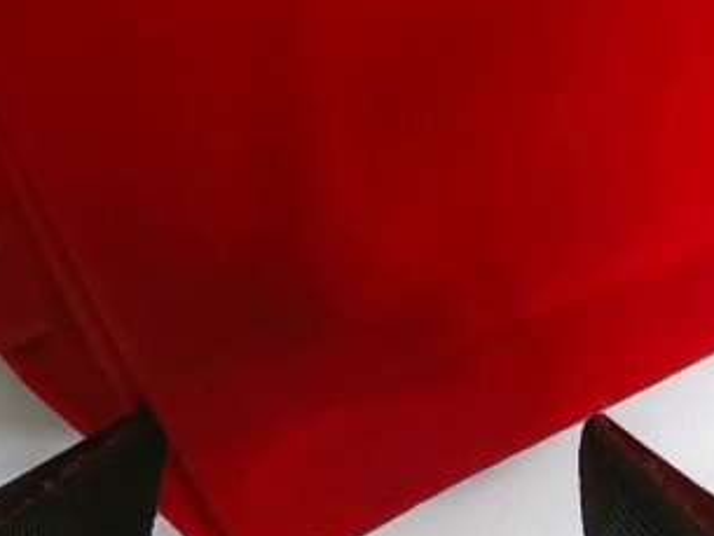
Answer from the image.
- Range to the spot at <394, 200>, in inches?
= 5.6
- Depth reading at the bright red t-shirt at <471, 108>, in inches?
= 5.6
- What depth would a depth sensor at the camera report for the spot at <195, 518>, in inches?
= 6.2
- How far into the scene is the spot at <375, 155>, counting from the camera, in inches?
= 5.5
